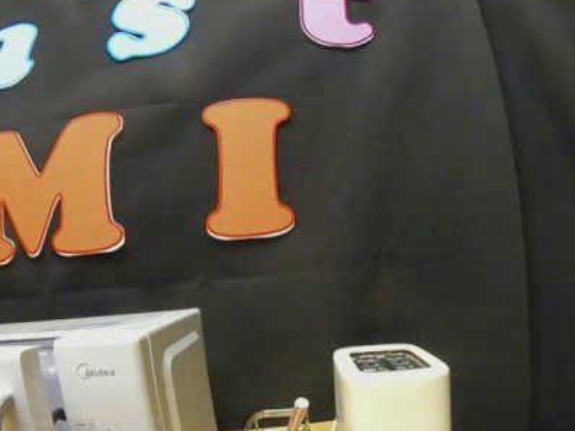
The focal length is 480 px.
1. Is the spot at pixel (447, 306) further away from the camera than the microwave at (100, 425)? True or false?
true
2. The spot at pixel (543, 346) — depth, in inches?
28.4 in
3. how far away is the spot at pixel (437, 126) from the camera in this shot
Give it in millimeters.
869 mm
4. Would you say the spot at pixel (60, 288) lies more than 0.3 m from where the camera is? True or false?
true
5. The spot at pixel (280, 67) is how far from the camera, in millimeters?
878 mm
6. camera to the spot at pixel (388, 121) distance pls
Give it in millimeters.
868 mm
